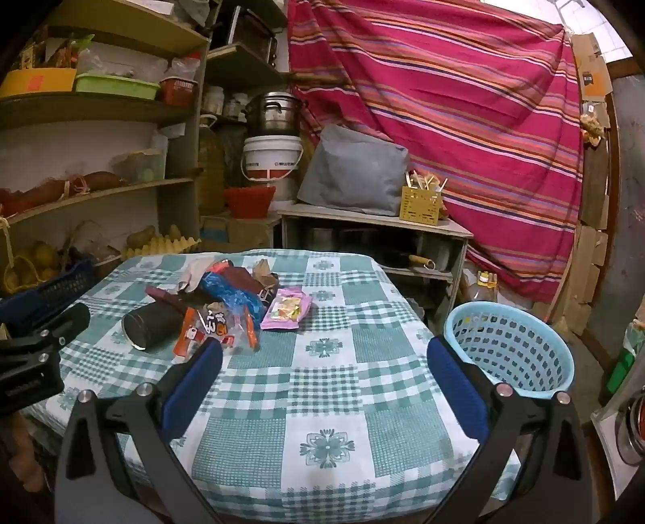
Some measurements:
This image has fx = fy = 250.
Is the spot at pixel (425, 226) in excess of 20 in from the lens? yes
The spot at pixel (222, 171) is how far from the spot at pixel (425, 226) (inches)? 38.0 in
What's the spatial distance between the spot at pixel (426, 117) and the spot at pixel (374, 405) (inches)? 50.0 in
the spot at pixel (493, 176) further than 17 in from cam yes
Checking: how far is the spot at pixel (493, 176) from the spot at pixel (305, 286) (inches)? 46.0 in
Estimate depth: the spot at pixel (305, 286). Report lengths in inches. 19.8 in
what depth is the spot at pixel (233, 142) at
Report lengths in inches. 46.2 in
Quick one: depth of the spot at pixel (222, 171) (inches)? 43.4 in
